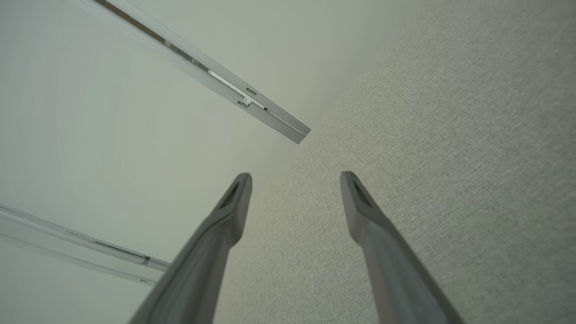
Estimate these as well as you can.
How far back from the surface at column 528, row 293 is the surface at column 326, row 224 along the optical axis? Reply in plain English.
Roughly 0.148 metres.
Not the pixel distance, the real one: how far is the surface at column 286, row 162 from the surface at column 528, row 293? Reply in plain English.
0.387 metres or so.
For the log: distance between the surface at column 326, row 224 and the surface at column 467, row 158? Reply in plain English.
Around 0.152 metres, point to point.
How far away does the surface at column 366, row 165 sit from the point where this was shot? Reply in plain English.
Roughly 0.254 metres.
